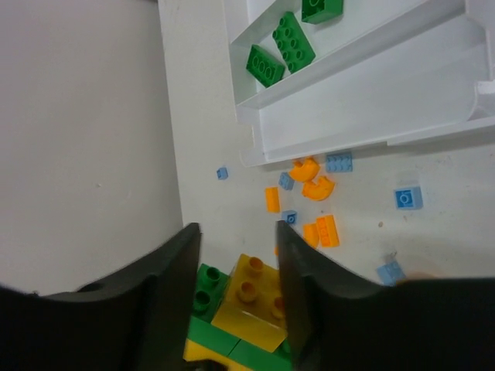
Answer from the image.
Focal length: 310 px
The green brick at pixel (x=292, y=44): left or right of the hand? right
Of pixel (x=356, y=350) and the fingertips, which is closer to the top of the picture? the fingertips
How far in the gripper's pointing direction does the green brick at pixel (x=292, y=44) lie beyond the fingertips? 0.235m
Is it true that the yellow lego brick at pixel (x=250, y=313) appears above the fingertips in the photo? no
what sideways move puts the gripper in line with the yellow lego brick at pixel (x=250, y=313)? right by 0.006m
